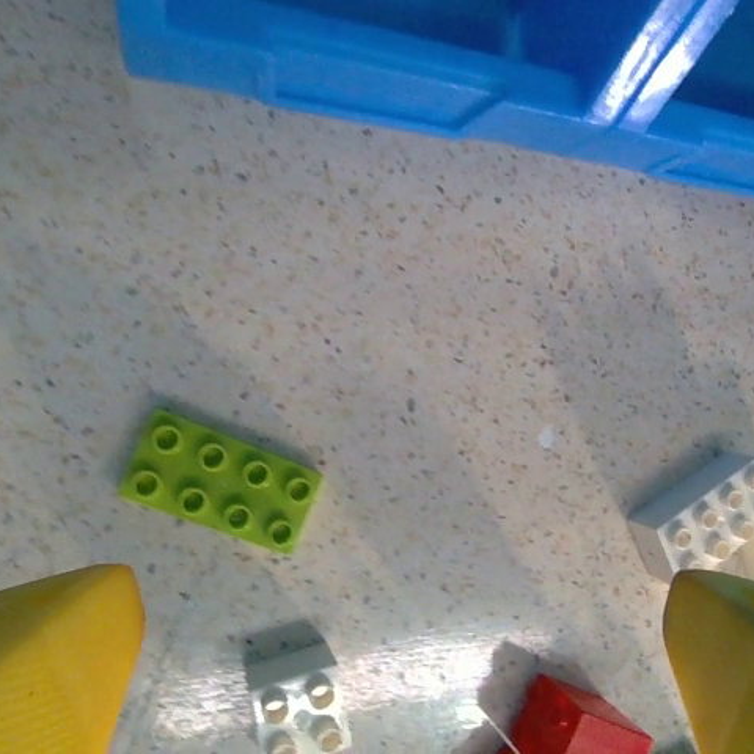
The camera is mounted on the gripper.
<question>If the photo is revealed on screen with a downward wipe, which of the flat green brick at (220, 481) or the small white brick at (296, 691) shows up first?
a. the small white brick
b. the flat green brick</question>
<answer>b</answer>
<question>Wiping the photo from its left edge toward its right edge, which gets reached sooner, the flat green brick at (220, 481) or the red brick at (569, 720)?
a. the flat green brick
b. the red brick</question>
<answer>a</answer>
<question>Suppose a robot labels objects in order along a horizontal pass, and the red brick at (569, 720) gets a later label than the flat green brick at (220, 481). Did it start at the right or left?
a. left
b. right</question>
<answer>a</answer>
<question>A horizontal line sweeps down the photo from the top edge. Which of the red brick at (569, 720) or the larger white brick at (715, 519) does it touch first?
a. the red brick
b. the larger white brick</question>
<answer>b</answer>
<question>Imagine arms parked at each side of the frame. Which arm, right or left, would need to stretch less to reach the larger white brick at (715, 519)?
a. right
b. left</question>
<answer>a</answer>
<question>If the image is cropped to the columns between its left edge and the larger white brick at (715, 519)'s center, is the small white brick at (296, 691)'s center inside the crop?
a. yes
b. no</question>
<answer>a</answer>
